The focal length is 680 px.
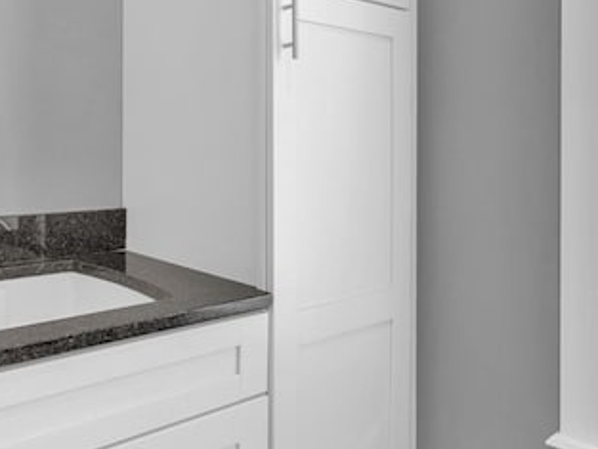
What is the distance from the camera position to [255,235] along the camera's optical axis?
52.3 inches

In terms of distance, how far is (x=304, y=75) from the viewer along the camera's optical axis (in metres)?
1.34

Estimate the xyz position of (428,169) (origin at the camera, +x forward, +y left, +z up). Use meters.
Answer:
(1.73, -0.32, 0.14)

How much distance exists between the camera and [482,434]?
170 cm

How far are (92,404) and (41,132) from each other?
728mm

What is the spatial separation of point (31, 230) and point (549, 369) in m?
1.18

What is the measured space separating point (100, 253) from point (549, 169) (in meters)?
1.05

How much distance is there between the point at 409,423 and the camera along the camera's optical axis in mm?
1751

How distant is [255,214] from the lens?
1.33 metres

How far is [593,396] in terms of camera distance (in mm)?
1462

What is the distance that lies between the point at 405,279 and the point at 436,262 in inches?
4.1

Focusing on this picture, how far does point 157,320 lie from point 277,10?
61cm

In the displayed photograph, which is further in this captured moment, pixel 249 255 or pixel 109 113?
pixel 109 113

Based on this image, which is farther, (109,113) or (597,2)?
(109,113)

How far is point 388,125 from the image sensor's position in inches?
62.7

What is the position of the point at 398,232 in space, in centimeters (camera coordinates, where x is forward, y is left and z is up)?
(165, -23, -1)

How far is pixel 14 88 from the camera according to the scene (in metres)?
1.48

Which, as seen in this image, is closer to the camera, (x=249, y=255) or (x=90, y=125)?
(x=249, y=255)

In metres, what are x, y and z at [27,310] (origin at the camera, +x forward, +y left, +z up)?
(1.38, 0.55, -0.17)

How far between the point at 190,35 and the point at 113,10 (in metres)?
0.31

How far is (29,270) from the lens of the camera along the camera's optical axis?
1448 millimetres
